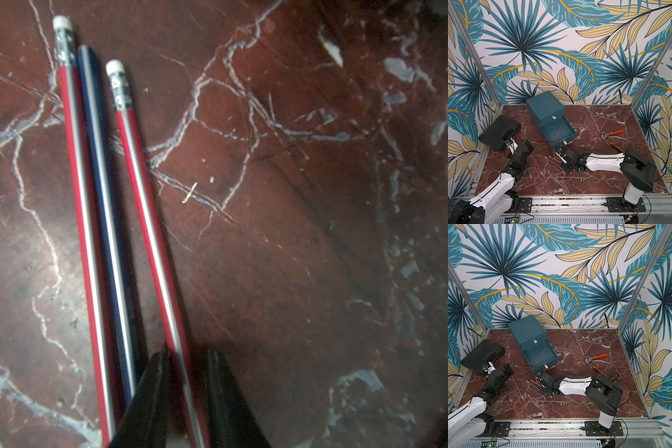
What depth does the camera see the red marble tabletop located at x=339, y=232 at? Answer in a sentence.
Along the camera's viewing axis, the red marble tabletop located at x=339, y=232 is 11 centimeters out.

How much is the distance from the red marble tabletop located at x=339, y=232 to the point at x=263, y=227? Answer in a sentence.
A string stretched from the red marble tabletop located at x=339, y=232 to the point at x=263, y=227 would measure 3 centimeters.

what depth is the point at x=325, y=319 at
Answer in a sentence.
The range from the camera to the point at x=325, y=319 is 11 centimeters.

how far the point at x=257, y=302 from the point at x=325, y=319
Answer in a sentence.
In the real scene, the point at x=257, y=302 and the point at x=325, y=319 are separated by 3 centimeters, point to point.

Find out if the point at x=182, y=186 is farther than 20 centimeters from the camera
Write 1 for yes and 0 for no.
0

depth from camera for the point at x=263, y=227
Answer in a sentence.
The estimated depth of the point at x=263, y=227 from the camera is 10 centimeters.

